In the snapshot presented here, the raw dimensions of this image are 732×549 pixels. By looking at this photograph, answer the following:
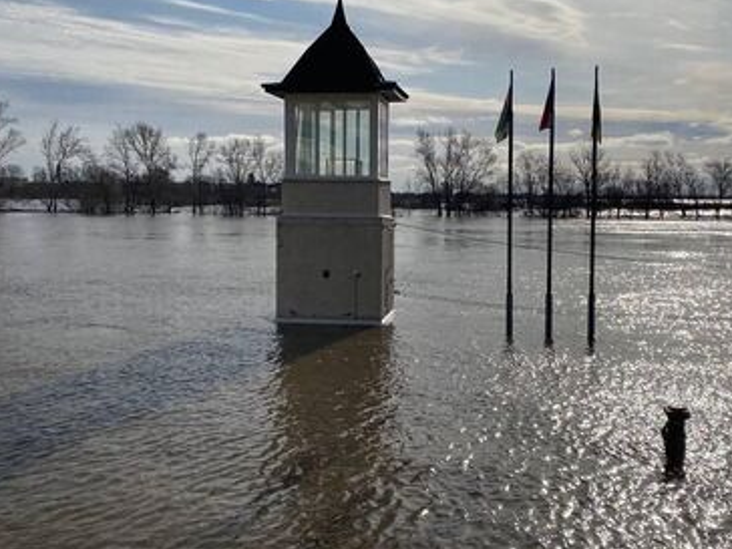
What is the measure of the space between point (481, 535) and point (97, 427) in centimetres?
521

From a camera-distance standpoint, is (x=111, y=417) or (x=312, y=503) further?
(x=111, y=417)

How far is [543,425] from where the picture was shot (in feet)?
35.7

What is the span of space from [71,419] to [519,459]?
5.51 m

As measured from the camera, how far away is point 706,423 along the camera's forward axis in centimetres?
1122

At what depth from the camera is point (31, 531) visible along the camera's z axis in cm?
735

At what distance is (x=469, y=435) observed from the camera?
10384mm

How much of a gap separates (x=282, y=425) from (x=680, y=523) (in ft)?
15.5

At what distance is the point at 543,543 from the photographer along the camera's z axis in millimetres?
7368

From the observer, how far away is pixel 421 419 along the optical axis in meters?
11.1

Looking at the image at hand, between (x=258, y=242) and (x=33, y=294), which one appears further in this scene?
(x=258, y=242)

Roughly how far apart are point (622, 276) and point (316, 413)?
21950mm

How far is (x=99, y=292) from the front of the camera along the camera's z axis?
24454 mm

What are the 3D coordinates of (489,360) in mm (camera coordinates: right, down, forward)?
(2110, 1472, 14947)

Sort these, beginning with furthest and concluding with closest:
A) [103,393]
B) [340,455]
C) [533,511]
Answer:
1. [103,393]
2. [340,455]
3. [533,511]

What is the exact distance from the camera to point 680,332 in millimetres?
18651

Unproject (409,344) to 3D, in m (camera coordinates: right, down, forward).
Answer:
(0.81, 1.31, 16.35)

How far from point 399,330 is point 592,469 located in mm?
8970

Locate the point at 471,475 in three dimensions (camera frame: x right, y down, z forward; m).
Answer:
(1.08, 2.05, 8.96)

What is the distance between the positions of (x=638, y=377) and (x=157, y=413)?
295 inches

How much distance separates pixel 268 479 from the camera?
28.5ft

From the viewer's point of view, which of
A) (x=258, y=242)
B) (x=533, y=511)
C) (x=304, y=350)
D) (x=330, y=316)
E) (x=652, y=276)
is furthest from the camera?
(x=258, y=242)
